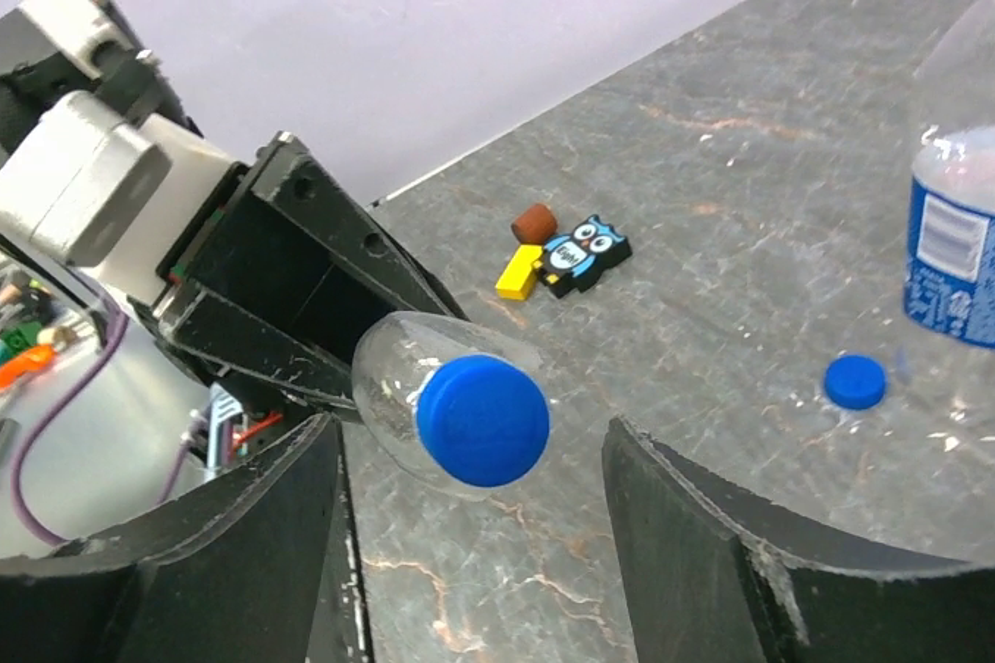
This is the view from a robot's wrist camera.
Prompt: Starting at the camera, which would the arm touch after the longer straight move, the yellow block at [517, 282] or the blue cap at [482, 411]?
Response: the yellow block

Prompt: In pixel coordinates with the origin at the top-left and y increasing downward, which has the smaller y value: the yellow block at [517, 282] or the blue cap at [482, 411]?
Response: the yellow block

